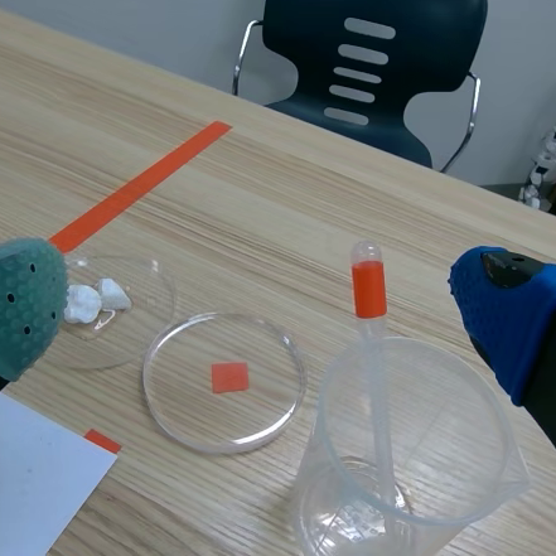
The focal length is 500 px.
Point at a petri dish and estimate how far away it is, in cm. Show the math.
Location: (191, 359)
Endpoints: (143, 383), (305, 383)
Size in pixels = 305 − 143 = 162 px
True size ≈ 9.3 cm
Distance from the camera = focal length × true size ÷ size in pixels = 500 × 9.3 ÷ 162 = 28.7 cm
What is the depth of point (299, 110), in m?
1.193
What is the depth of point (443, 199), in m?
0.475
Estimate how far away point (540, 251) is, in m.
0.443
